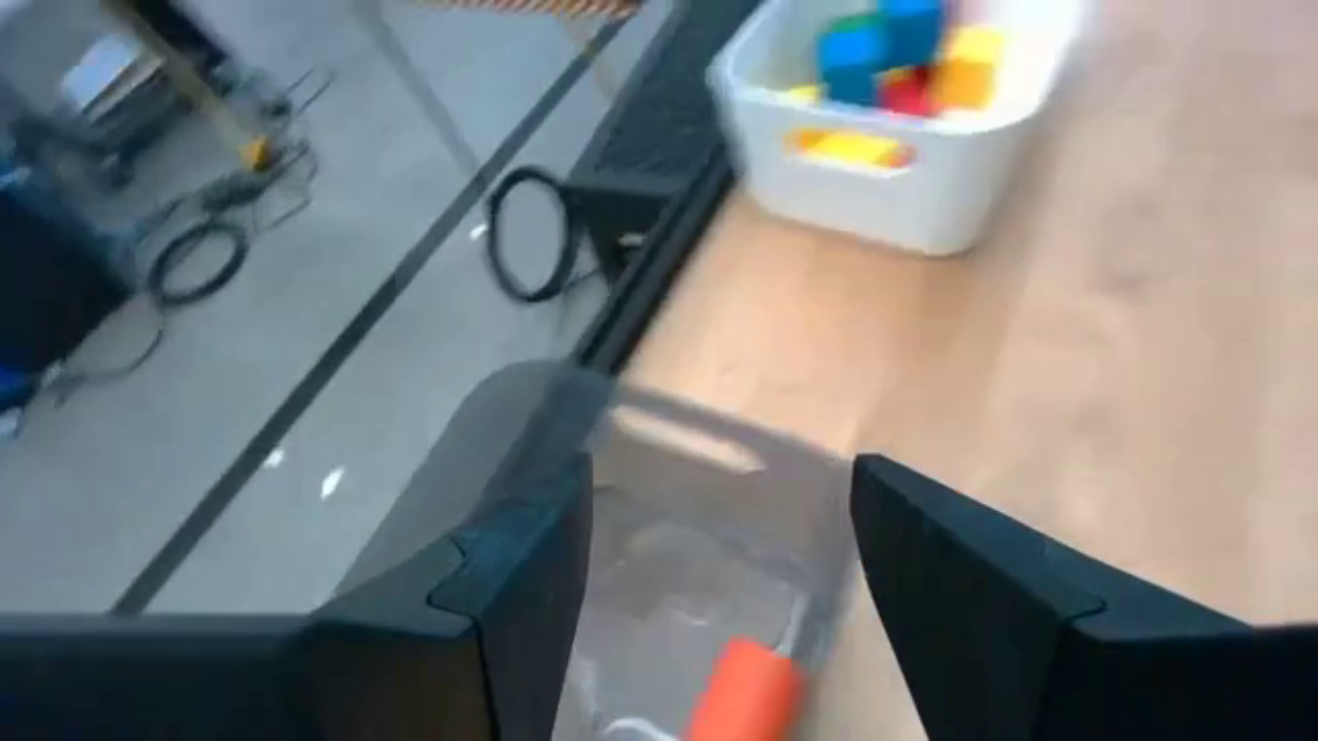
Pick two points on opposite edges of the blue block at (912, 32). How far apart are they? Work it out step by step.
True span ≈ 2.8 cm
Opposite edges: (886, 34), (941, 30)
Span in pixels = √((941 - 886)² + (34 - 30)²) = 55 px
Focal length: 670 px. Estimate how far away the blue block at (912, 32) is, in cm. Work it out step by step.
Distance from the camera = focal length × true span / span in pixels = 670 × 2.8 / 55 = 34.1 cm
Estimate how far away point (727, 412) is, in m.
0.302
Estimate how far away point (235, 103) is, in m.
2.442
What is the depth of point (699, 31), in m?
0.994
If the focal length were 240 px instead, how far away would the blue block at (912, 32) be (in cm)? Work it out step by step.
Distance from the camera = focal length × true span / span in pixels = 240 × 2.8 / 55 = 12.2 cm
